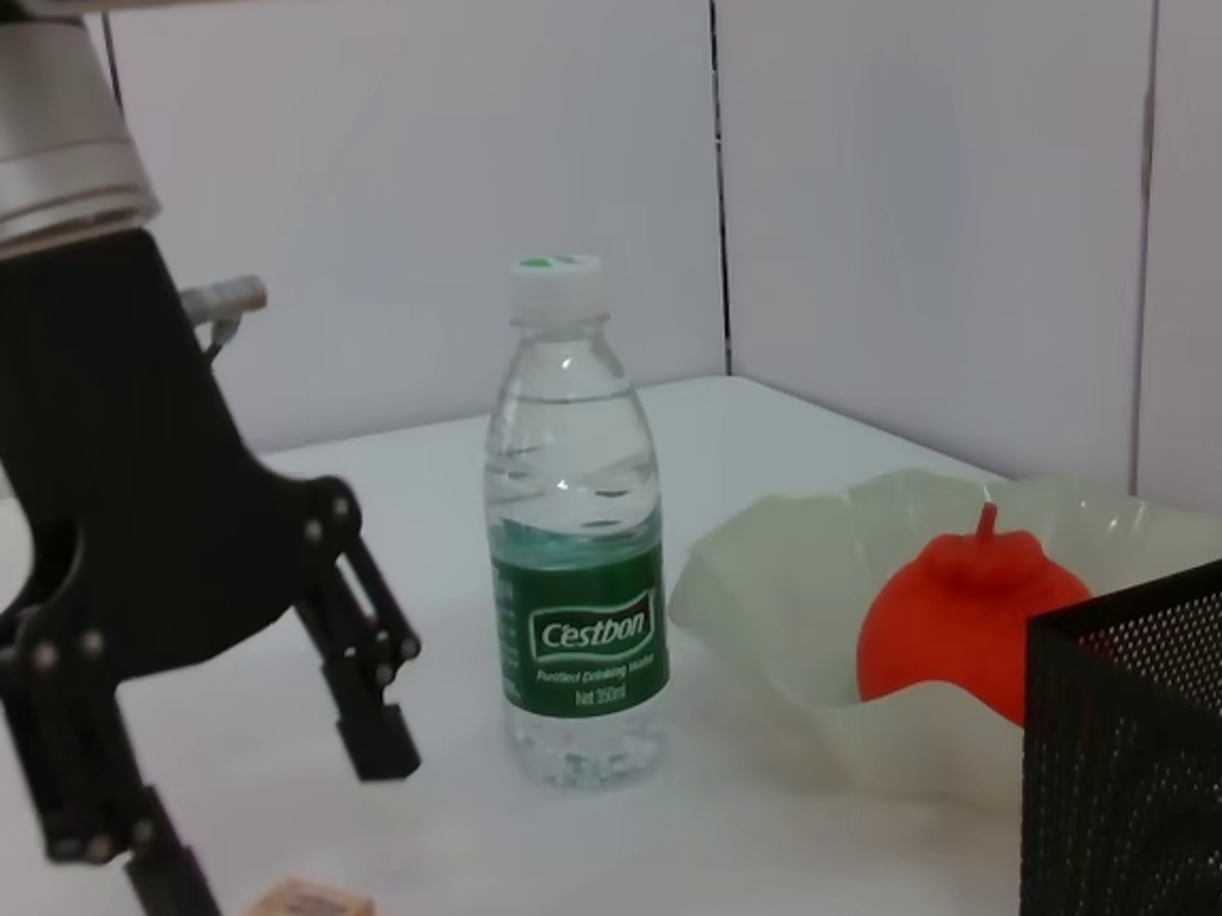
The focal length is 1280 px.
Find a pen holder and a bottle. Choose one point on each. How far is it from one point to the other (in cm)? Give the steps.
Pen holder: pixel (1206, 808), depth: about 26.2 cm
Bottle: pixel (574, 489), depth: about 41.7 cm
Difference in the image plane: about 15.2 cm
Depth difference = 41.7 - 26.2 = 15.5 cm
Total distance = sqrt(difference in the image plane^2 + depth difference^2) = sqrt(15.2^2 + 15.5^2) = 21.7 cm
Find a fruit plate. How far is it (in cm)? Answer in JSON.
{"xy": [776, 591], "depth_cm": 52.0}
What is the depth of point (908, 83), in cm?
77.5
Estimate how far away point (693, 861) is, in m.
0.401
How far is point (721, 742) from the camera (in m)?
0.470
